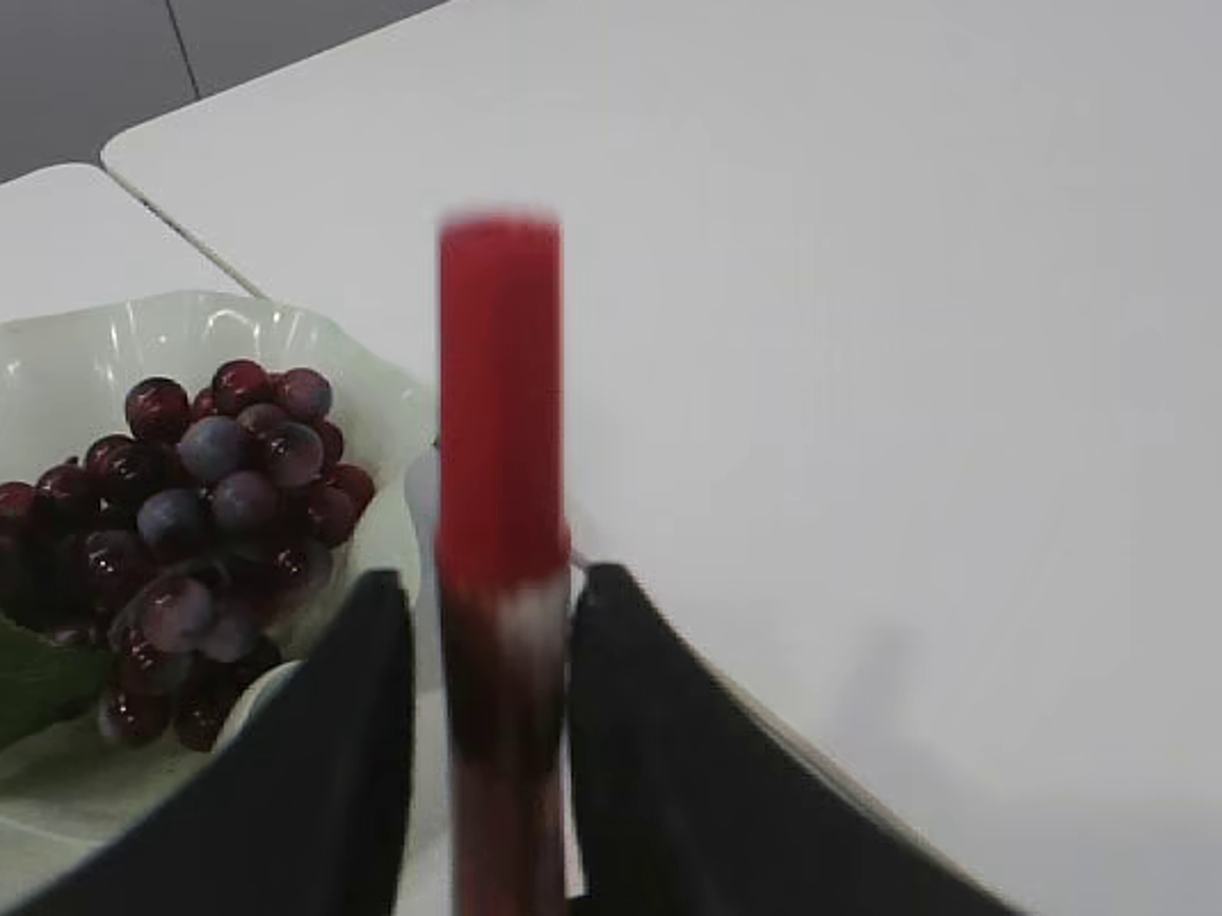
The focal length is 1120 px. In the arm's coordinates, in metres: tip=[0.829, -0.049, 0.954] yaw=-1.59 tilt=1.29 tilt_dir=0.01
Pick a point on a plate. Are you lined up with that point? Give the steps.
Plate: at (37, 821)
Going straight down, the gripper lands at: (485, 599)
Gap right in the image ≈ -0.109 m
Gap up in the image ≈ 0.053 m, ignoring height (the point only appears below the landing spot because of the viewpoint)
Image right, in the arm's axes = (cos(yaw), sin(yaw)) = (cos(-1.59), sin(-1.59)) = (-0.019, -1.000)
Image up, in the arm's axes = (-sin(yaw), cos(yaw)) = (1.000, -0.019)
Move = gap right · image right + gap up · image up = -0.109 · (-0.019, -1.000) + 0.053 · (1.000, -0.019) = (0.055, 0.108) m
Goal = tip + move = (0.829, -0.049) + (0.055, 0.108) = (0.884, 0.059) m
Length of the move = √(0.055² + 0.108²) = 0.121 m
Lined up (within 0.02 m)? 0.121 ≥ 0.02, so no
